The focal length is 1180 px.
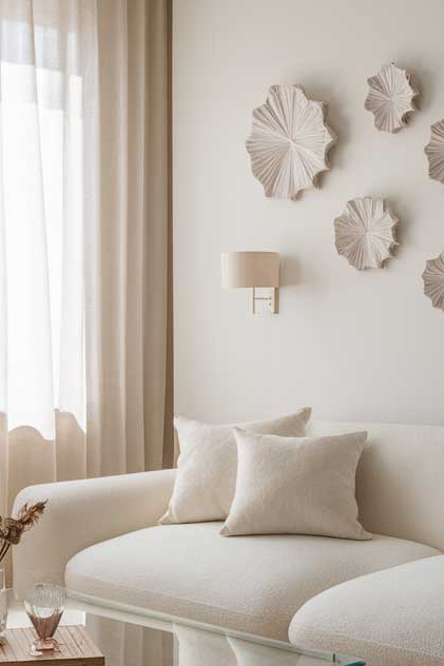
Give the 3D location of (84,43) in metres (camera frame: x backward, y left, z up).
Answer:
(-5.10, 0.58, 1.23)

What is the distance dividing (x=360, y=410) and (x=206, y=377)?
0.88m

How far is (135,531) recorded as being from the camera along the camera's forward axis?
4.16m

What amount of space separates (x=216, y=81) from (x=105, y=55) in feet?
1.61

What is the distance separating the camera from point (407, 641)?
9.73 ft

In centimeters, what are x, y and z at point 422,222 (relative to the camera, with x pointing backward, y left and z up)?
(-437, -74, 41)

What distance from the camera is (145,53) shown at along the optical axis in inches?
210

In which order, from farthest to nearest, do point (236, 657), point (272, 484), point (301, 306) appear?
point (301, 306) → point (272, 484) → point (236, 657)

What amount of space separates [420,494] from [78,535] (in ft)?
3.87

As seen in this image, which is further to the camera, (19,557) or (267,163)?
(267,163)

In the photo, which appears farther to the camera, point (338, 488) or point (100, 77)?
point (100, 77)

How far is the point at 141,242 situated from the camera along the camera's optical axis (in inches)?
208

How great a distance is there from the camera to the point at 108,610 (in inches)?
124

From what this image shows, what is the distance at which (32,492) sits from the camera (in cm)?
420

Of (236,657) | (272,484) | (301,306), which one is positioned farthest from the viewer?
(301,306)

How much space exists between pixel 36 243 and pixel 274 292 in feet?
3.29

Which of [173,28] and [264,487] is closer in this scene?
[264,487]

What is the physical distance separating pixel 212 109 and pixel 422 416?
1706 mm

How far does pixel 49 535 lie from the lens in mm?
4058

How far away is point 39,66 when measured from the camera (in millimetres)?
4963

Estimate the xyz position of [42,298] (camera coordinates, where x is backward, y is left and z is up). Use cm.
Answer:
(-492, 74, 14)

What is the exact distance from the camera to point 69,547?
159 inches

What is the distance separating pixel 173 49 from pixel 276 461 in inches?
88.3
